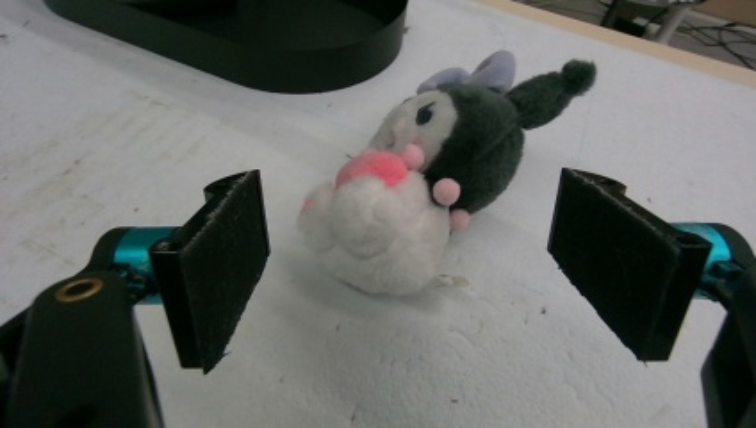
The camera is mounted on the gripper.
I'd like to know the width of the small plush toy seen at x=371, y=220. Best guess: 53 millimeters.
